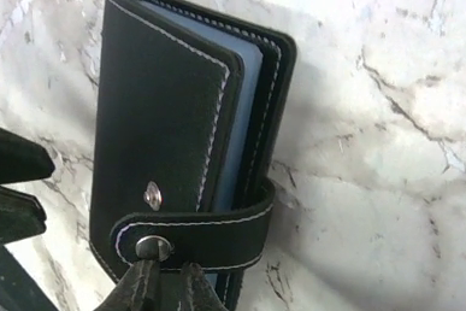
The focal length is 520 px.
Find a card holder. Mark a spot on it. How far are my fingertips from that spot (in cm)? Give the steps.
Where the fingertips would meet: pixel (169, 272), depth ~ 14.9 cm
Card holder: pixel (194, 64), depth ~ 13.9 cm
Forward = object depth - fingertip depth = 13.9 - 14.9 = -1.0 cm
Right of the fingertips ~ 0.7 cm
Down from the fingertips ~ -5.6 cm
Straight-line distance = sqrt(forward**2 + right**2 + down**2) = sqrt((-1.0)**2 + 0.7**2 + (-5.6)**2) = 5.7 cm
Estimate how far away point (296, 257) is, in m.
0.160
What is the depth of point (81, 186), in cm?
24.6
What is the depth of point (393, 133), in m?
0.127
